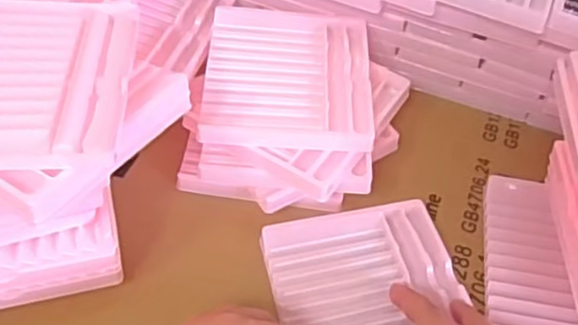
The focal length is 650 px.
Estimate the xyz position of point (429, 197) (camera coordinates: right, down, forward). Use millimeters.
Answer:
(116, 28, 535)

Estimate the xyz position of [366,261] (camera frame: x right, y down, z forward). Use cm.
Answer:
(5.8, 7.2, 48.6)

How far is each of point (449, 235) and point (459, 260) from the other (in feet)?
0.07

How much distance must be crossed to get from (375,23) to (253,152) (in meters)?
0.18

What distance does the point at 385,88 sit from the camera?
21.04 inches

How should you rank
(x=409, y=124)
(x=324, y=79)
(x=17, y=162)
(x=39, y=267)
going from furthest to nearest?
(x=409, y=124) → (x=324, y=79) → (x=39, y=267) → (x=17, y=162)

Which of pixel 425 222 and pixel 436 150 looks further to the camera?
pixel 436 150

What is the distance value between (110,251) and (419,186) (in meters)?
0.26

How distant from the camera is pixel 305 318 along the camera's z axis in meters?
0.45

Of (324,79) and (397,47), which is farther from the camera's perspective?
(397,47)

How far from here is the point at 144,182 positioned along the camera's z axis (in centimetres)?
51.6

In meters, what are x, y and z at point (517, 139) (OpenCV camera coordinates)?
(0.206, -0.021, 0.580)

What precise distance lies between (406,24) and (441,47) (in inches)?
1.49

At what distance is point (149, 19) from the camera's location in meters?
0.55

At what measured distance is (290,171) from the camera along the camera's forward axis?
476 mm

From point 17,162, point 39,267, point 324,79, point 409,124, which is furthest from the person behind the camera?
point 409,124

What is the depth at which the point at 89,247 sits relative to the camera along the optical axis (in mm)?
418

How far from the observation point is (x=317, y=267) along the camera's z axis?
48.0 centimetres

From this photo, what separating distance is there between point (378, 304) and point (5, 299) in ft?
0.80

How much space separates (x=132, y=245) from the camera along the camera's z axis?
478mm

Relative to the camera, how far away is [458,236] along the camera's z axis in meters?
0.51

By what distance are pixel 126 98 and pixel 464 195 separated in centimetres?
28.8

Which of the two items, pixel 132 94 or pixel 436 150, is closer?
pixel 132 94
